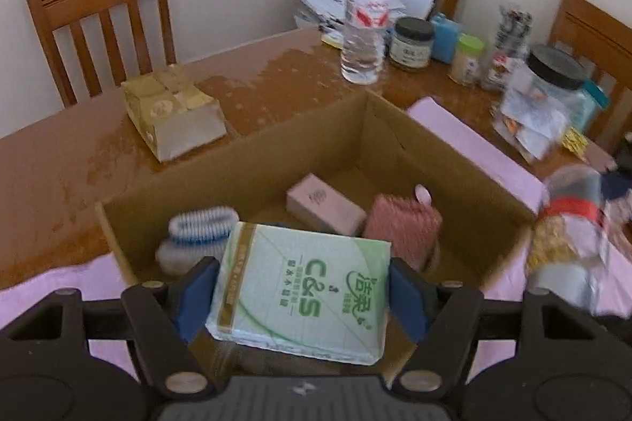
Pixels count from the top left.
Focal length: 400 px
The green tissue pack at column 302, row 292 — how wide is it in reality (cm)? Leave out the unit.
5.7
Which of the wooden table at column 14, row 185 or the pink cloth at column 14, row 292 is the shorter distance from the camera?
pink cloth
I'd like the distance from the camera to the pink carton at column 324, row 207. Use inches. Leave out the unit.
15.2
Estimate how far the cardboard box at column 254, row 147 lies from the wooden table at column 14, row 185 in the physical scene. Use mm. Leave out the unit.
340
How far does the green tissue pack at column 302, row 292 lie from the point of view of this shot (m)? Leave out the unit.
0.122
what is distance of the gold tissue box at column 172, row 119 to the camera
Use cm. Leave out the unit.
43.9
